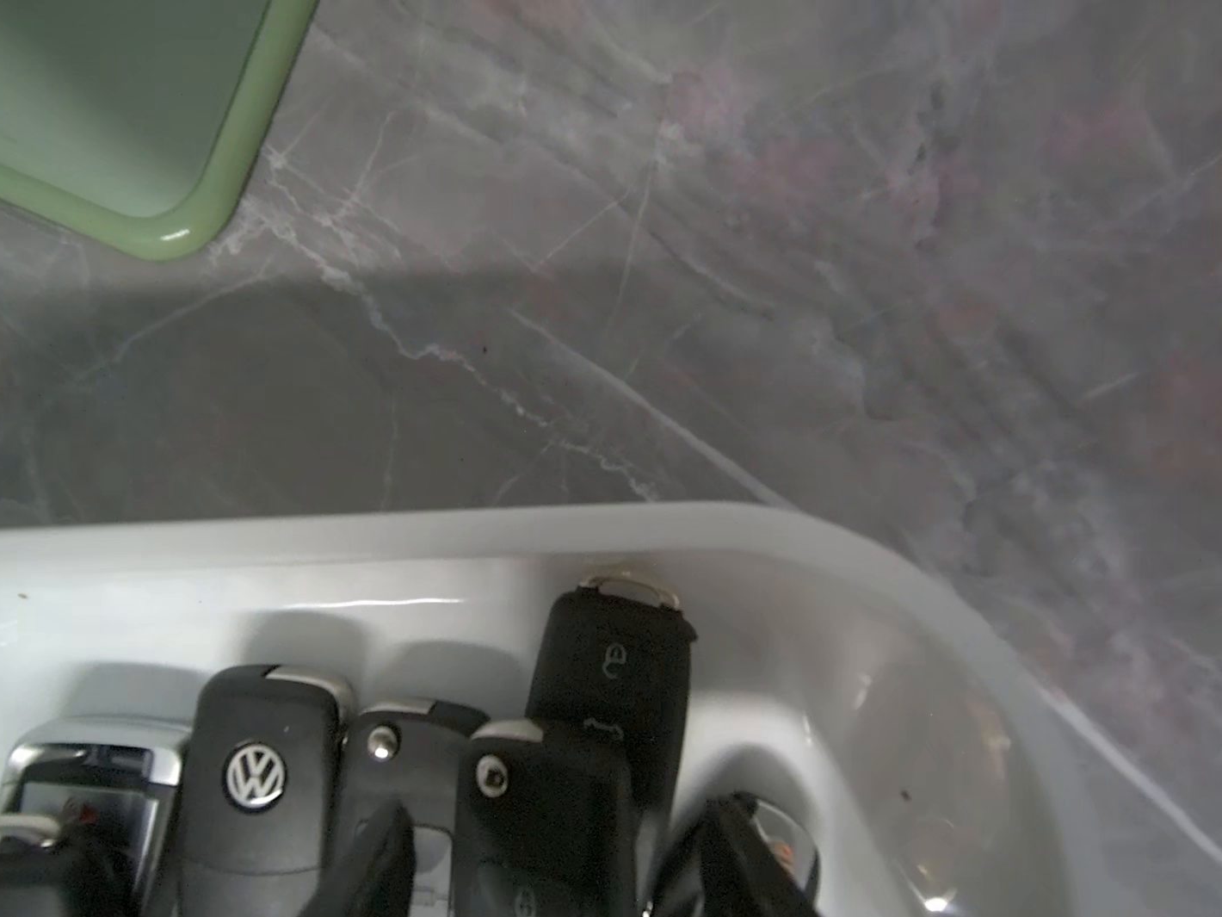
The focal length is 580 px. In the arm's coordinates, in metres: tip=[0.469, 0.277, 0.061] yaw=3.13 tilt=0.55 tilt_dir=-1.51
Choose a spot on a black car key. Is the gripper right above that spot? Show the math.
Black car key: at (544, 805)
Going straight down, the gripper lands at: (543, 800)
Error right in the picture: about 0.000 m
Error up in the picture: about -0.001 m
Picture right, in the arm's axes = (cos(yaw), sin(yaw)) = (cos(3.13), sin(3.13)) = (-1.000, 0.012)
Picture up, in the arm's axes = (-sin(yaw), cos(yaw)) = (-0.012, -1.000)
Move = error right * picture right + error up * picture up = 0.000 * (-1.000, 0.012) + (-0.001) * (-0.012, -1.000) = (0.000, 0.001) m
New position = tip + move = (0.469, 0.277) + (0.000, 0.001) = (0.469, 0.278) m
Distance to move = sqrt(0.000^2 + 0.001^2) = 0.001 m
Lined up (within 0.02 m)? 0.001 < 0.02, so yes
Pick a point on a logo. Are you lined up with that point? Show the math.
Logo: at (257, 765)
Going straight down, the gripper lands at: (543, 800)
Error right in the picture: about -0.062 m
Error up in the picture: about 0.000 m
Picture right, in the arm's axes = (cos(yaw), sin(yaw)) = (cos(3.13), sin(3.13)) = (-1.000, 0.012)
Picture up, in the arm's axes = (-sin(yaw), cos(yaw)) = (-0.012, -1.000)
Move = error right * picture right + error up * picture up = -0.062 * (-1.000, 0.012) + 0.000 * (-0.012, -1.000) = (0.062, -0.001) m
New position = tip + move = (0.469, 0.277) + (0.062, -0.001) = (0.531, 0.276) m
Distance to move = sqrt(0.062^2 + (-0.001)^2) = 0.062 m
Lined up (within 0.02 m)? 0.062 >= 0.02, so no
